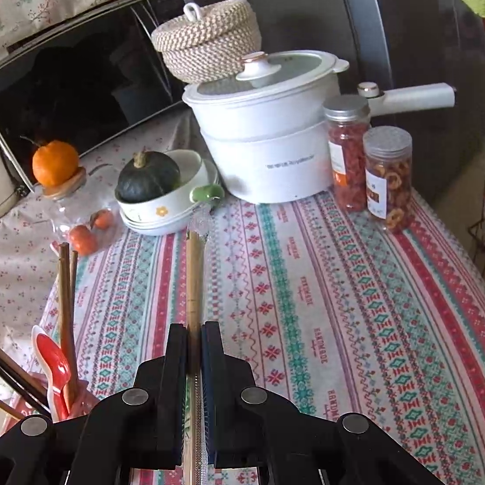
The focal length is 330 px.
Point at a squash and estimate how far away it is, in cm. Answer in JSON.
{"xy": [152, 175], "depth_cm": 47.4}
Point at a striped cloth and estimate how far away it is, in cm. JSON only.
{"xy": [344, 315], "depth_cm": 30.2}
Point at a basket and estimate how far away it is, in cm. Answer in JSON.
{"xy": [203, 44], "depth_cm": 40.1}
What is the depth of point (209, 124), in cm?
42.5
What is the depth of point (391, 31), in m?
0.402
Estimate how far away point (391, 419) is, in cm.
20.5
